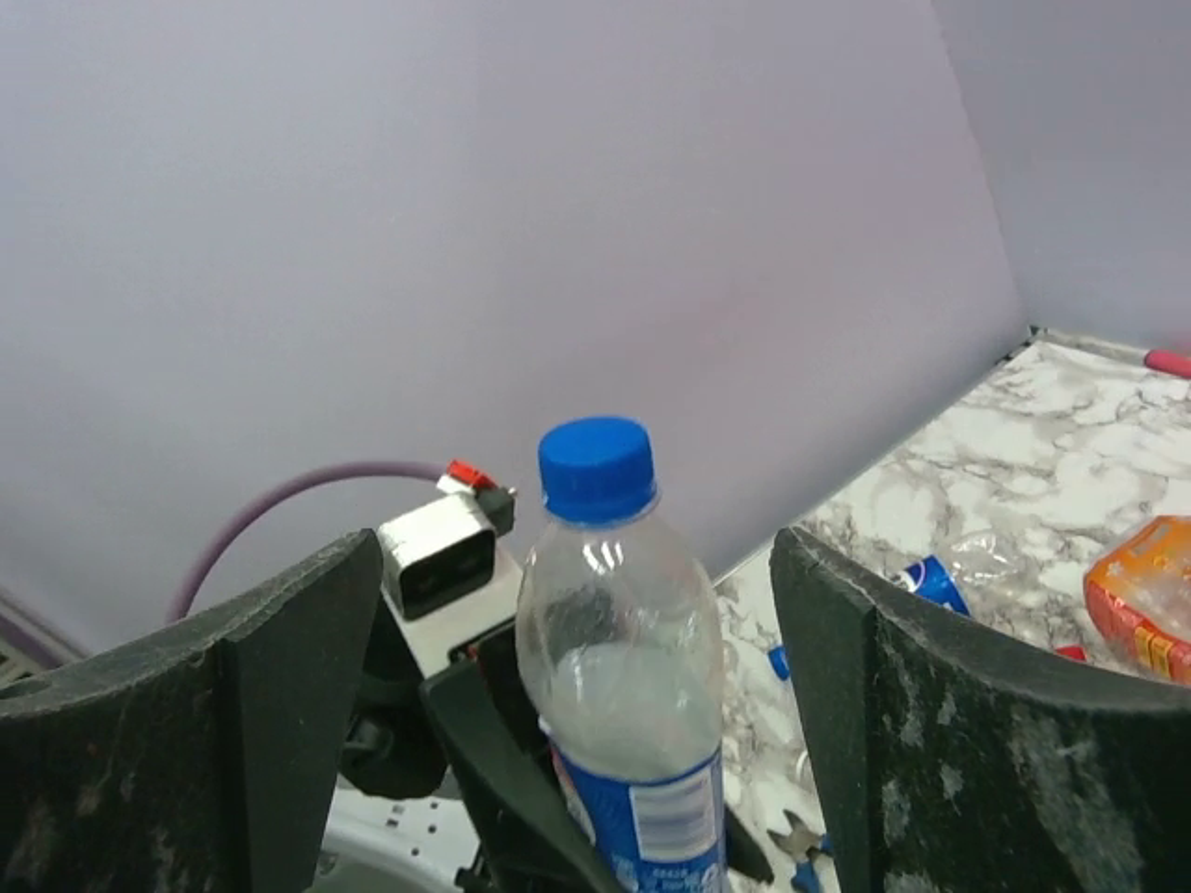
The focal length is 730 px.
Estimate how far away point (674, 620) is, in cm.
19.1
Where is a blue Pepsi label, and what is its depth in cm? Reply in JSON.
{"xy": [659, 828], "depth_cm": 20.9}
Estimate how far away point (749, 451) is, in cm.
83.5
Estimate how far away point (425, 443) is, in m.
0.709
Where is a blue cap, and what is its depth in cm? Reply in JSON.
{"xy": [592, 460], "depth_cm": 18.7}
